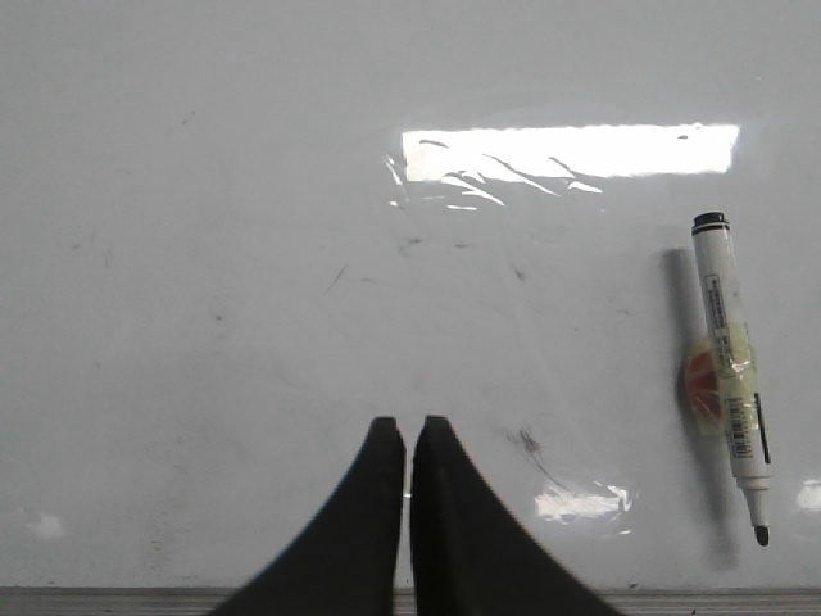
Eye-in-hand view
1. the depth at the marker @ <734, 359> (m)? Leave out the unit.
0.269
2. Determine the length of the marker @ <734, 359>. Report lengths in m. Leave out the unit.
0.139
